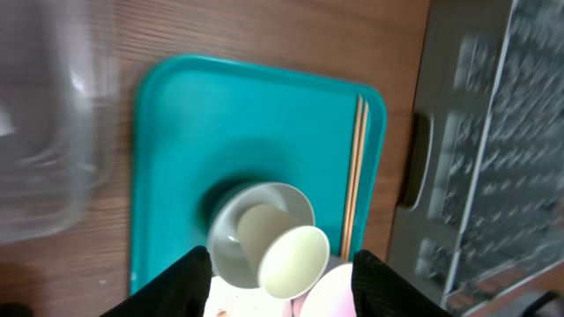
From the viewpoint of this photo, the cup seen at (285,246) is 25.8 cm away.
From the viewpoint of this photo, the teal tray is 30.5 cm away.
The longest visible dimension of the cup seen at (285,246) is 9.6 cm.
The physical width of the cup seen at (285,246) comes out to 6.7 cm.
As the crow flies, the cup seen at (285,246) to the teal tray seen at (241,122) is 13.4 cm.
